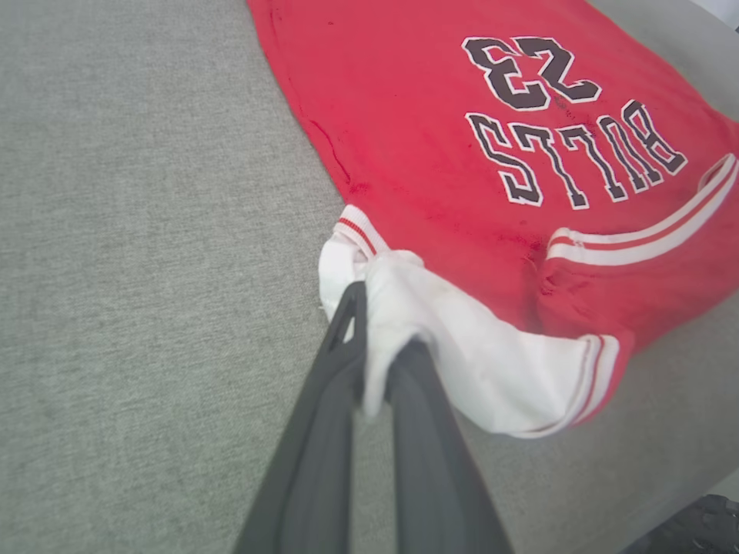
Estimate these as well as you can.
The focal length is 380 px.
[request] What's the camera depth reading for the spot at (47, 144)?
(A) 25.0 in (B) 7.0 in (C) 47.2 in (D) 13.3 in
[reply] B
[request] What's the camera depth reading for the spot at (657, 211)?
(A) 18.4 in (B) 8.7 in (C) 4.1 in
[reply] B
[request] What's the camera depth reading for the spot at (695, 244)?
(A) 14.1 in (B) 4.4 in (C) 7.9 in (D) 25.2 in
[reply] C
